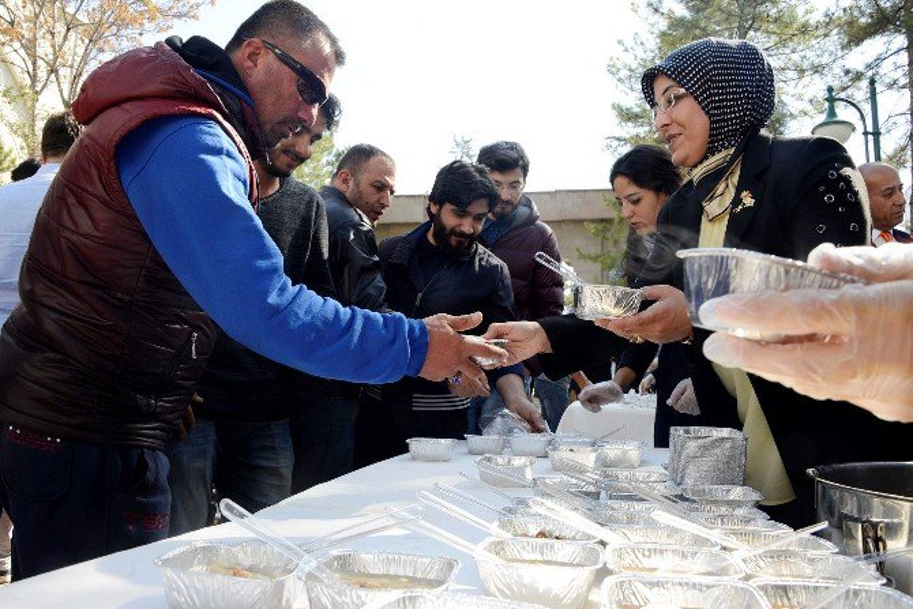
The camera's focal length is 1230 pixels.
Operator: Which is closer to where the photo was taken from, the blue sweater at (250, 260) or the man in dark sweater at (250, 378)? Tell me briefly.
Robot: The blue sweater, it seems.
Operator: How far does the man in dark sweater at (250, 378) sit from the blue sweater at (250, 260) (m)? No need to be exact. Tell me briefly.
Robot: Somewhere around 0.7 meters.
